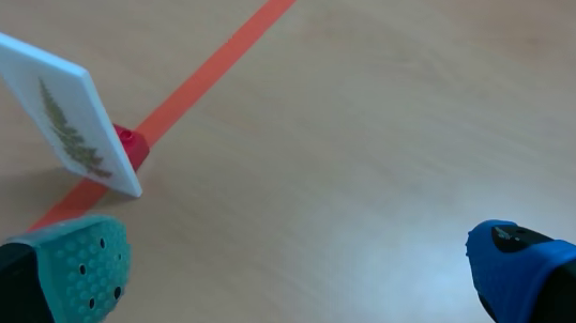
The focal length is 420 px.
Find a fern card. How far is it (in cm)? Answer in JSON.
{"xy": [55, 88], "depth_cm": 21.2}
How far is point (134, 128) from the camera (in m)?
0.314
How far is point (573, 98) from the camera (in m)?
0.393
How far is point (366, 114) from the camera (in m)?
0.350
